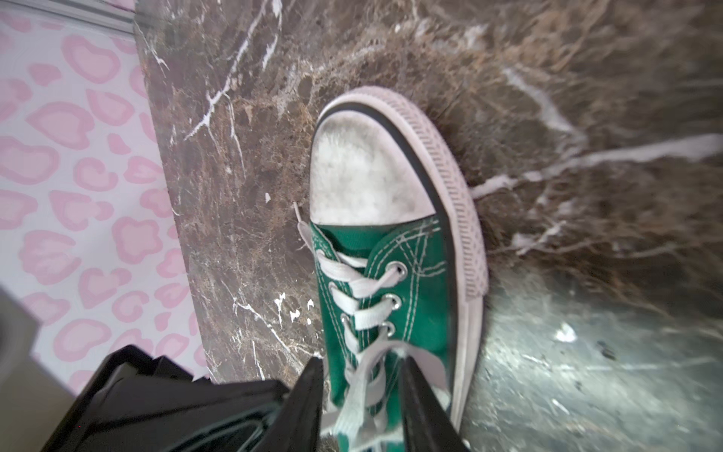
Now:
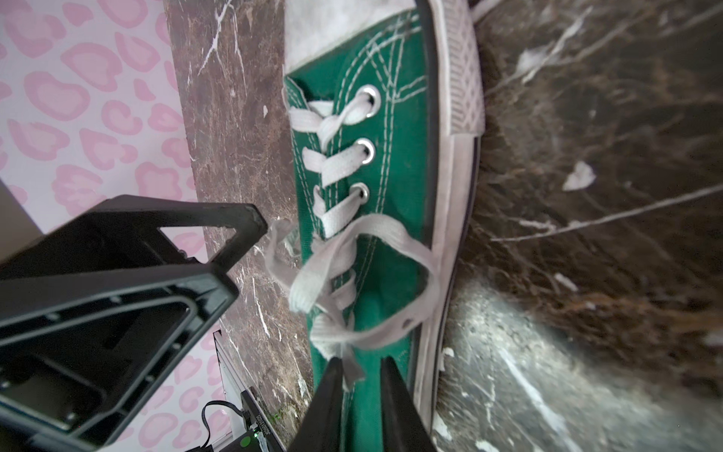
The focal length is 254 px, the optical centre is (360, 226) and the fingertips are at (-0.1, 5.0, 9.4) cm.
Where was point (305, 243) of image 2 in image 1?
[337, 373]
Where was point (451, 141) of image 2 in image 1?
[466, 305]
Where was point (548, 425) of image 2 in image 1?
out of view
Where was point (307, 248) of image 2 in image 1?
[341, 379]
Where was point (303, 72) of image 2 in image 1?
[332, 229]
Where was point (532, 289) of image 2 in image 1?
[534, 407]
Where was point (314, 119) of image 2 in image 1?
[345, 271]
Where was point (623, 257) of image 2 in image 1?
[602, 398]
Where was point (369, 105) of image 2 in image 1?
[398, 273]
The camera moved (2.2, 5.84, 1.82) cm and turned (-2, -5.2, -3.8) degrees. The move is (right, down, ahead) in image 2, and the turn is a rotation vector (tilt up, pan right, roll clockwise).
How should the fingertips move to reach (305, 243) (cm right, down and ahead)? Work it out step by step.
In image 1: (337, 373)
Lens distortion: small, but non-square pixels can throw off triangulation
Depth by eye ≈ 13.4 cm
Right of the camera = (x − centre x) × depth ÷ focal length = (305 − 360) × 13.4 ÷ 254 = -2.9 cm
Down from the camera = (y − centre y) × depth ÷ focal length = (243 − 226) × 13.4 ÷ 254 = 0.9 cm
From the fingertips = (right, down, depth) − fingertips = (-2.9, 0.9, 13.4) − (-0.1, 5.0, 9.4) = (-2.8, -4.1, 4.0) cm
Between the fingers? no
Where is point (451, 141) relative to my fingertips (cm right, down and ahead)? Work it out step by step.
In image 1: (466, 305)
Lens distortion: small
With the camera's turn undone = (466, 305) rotated by (2, 5.2, 3.8) degrees = (487, 306)
Shift in y = 306 − 141 = 165 px
Pixels from centre = 306 − 226 = 80 px
Depth = (focal length × move down − pixels from centre × move ahead) ÷ shift = (254 × 5.84 − 80 × 1.82) ÷ 165 = (1483.36 − 145.6) ÷ 165 = 1337.76 ÷ 165 = 8.1 cm
Right of the camera ≈ 2.9 cm
Down from the camera ≈ -2.5 cm
From the fingertips = (right, down, depth) − fingertips = (2.9, -2.5, 8.1) − (-0.1, 5.0, 9.4) = (3.0, -7.5, -1.3) cm
Between the fingers? no
